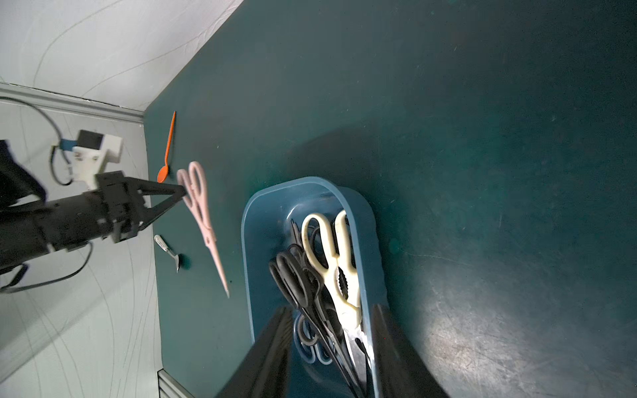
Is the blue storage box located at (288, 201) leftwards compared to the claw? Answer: yes
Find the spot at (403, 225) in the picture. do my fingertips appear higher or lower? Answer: lower
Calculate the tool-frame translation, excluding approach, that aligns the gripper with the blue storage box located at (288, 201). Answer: 45 millimeters left, then 49 millimeters down
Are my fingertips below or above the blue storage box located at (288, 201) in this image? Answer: below
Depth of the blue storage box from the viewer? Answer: 293 millimeters
